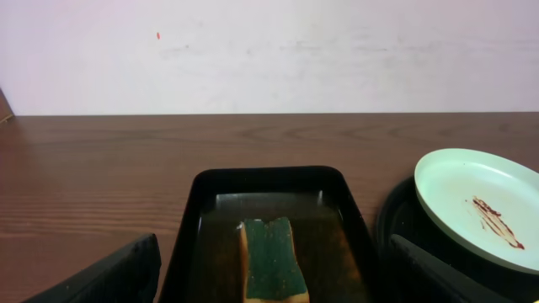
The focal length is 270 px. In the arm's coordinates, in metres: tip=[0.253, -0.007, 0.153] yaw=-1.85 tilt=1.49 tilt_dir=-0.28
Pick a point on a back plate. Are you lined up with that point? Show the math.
Back plate: at (480, 211)
Where the gripper would land if it went straight down: below the image
Error right in the image ~ 0.249 m
Error up in the image ~ 0.175 m
Image right, in the arm's axes = (cos(yaw), sin(yaw)) = (cos(-1.85), sin(-1.85)) = (-0.276, -0.961)
Image up, in the arm's axes = (-sin(yaw), cos(yaw)) = (0.961, -0.276)
Move = error right * image right + error up * image up = 0.249 * (-0.276, -0.961) + 0.175 * (0.961, -0.276) = (0.099, -0.288) m
New position = tip + move = (0.253, -0.007) + (0.099, -0.288) = (0.352, -0.295) m
Length of the move = sqrt(0.099**2 + (-0.288)**2) = 0.305 m
Lined up (within 0.02 m)? 0.305 >= 0.02, so no
